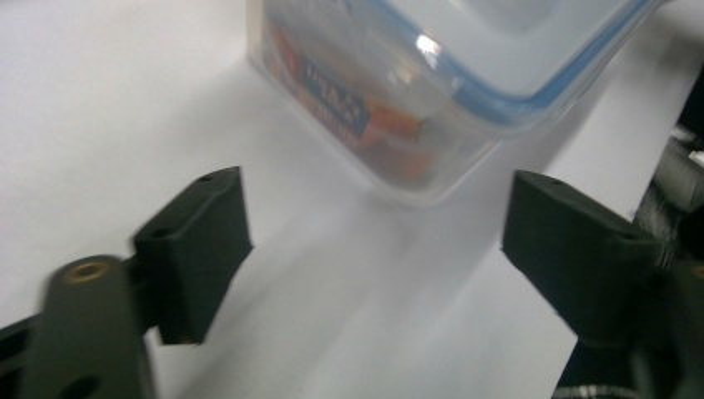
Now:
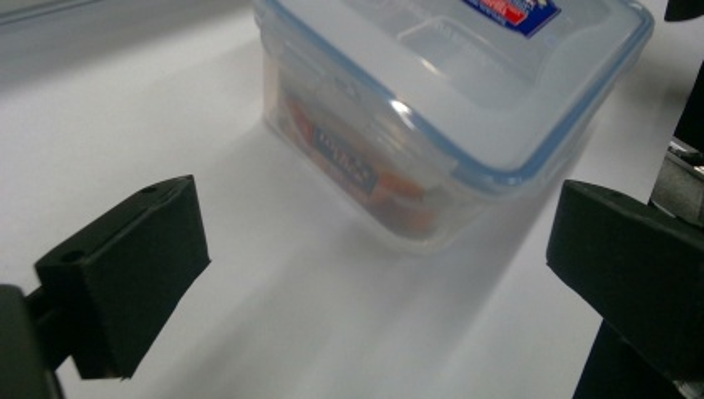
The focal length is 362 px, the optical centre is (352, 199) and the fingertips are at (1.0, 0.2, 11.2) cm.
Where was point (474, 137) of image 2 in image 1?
[481, 58]
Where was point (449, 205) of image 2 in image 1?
[448, 145]
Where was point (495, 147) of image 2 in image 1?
[507, 72]
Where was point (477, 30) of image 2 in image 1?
out of view
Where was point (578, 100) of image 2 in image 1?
[597, 35]
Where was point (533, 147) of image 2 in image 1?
[547, 76]
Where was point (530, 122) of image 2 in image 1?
[544, 51]
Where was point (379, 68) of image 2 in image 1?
out of view
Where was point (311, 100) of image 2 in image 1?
[297, 22]
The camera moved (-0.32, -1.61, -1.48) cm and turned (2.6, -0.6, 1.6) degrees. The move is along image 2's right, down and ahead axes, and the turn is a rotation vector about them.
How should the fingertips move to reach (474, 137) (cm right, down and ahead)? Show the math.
In image 1: (481, 58)
Lens distortion: small
With the camera's turn undone = (481, 58) rotated by (-2.6, 0.6, -1.6) degrees = (479, 73)
Shift in y = 73 − 137 = -64 px
Pixels from centre = 73 − 199 = -126 px
Depth = (focal length × move down − pixels from centre × move ahead) / shift = (362 × (-1.61) − (-126) × (-1.48)) / (-64) = (-582.82 − 186.48) / (-64) = -769.3 / (-64) = 12.0 cm
Right of the camera = (x − centre x) × depth / focal length = (474 − 352) × 12.0 / 362 = 4.0 cm
Down from the camera = (y − centre y) × depth / focal length = (137 − 199) × 12.0 / 362 = -2.1 cm
Offset = (right, down, depth) − fingertips = (4.0, -2.1, 12.0) − (1.0, 0.2, 11.2) = (3.0, -2.3, 0.8) cm
If I closed now, would that point be between the fingertips? no
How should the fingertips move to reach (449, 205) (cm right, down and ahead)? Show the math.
In image 1: (448, 145)
Lens distortion: small
With the camera's turn undone = (448, 145) rotated by (-2.6, 0.6, -1.6) degrees = (450, 159)
Shift in y = 159 − 205 = -46 px
Pixels from centre = 159 − 199 = -40 px
Depth = (focal length × move down − pixels from centre × move ahead) / shift = (362 × (-1.61) − (-40) × (-1.48)) / (-46) = (-582.82 − 59.2) / (-46) = -642.02 / (-46) = 14.0 cm
Right of the camera = (x − centre x) × depth / focal length = (449 − 352) × 14.0 / 362 = 3.8 cm
Down from the camera = (y − centre y) × depth / focal length = (205 − 199) × 14.0 / 362 = 0.2 cm
Offset = (right, down, depth) − fingertips = (3.8, 0.2, 14.0) − (1.0, 0.2, 11.2) = (2.8, 0.0, 2.8) cm
If I closed now, would that point be between the fingertips? no
